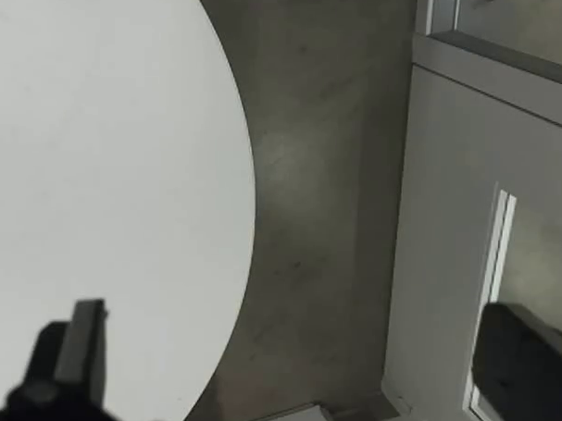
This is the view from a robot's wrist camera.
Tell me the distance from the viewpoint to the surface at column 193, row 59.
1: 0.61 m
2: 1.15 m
1: 0.61 m
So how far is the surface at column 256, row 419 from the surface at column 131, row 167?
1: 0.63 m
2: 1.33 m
2: 1.33 m
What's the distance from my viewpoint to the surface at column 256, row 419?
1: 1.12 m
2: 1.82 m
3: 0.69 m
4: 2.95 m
2: 1.82 m
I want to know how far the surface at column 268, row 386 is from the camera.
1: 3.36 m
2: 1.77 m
2: 1.77 m
